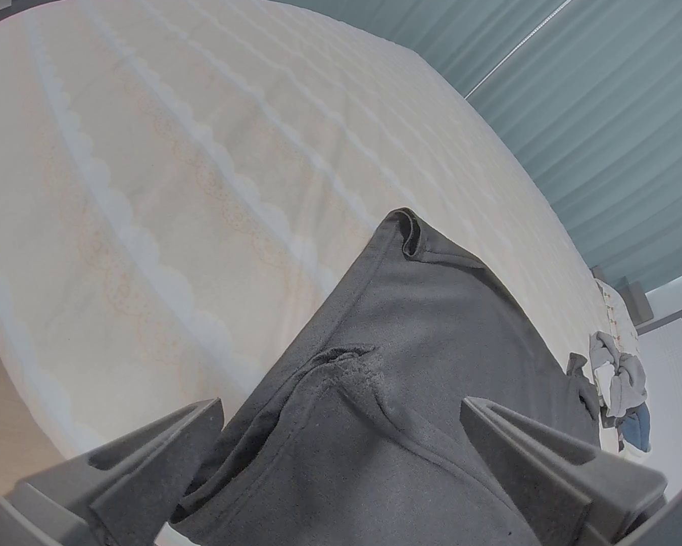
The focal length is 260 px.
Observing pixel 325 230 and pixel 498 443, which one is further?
pixel 325 230

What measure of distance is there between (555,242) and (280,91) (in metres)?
0.88

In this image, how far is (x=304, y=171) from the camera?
19.8 cm

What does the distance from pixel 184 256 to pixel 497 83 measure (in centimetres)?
161.9

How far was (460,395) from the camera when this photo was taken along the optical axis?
0.586 feet

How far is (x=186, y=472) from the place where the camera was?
0.209ft

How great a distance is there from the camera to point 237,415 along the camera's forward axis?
0.344 ft

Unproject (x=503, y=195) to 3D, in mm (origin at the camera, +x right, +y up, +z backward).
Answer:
(353, 168, -502)

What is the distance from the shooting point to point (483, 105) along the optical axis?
115.6 cm

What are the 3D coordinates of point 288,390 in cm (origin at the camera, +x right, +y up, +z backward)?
(-2.6, -5.7, -12.0)

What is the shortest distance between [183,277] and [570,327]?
651mm

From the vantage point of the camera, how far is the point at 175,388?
0.318 feet

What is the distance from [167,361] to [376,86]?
18.88 inches

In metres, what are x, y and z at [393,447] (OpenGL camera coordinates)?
(0.030, -0.099, -0.130)

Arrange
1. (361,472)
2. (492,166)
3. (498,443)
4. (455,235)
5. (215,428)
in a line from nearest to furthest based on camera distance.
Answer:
(498,443) < (215,428) < (361,472) < (455,235) < (492,166)

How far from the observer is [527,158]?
1.19 metres

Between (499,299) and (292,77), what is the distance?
1.159 ft

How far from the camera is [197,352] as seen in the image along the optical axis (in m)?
0.11

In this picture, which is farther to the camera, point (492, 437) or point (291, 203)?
point (291, 203)

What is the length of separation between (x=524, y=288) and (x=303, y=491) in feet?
1.27

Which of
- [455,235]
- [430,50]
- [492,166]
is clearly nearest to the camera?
[455,235]

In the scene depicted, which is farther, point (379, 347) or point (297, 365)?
point (379, 347)

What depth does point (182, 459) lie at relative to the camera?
63mm
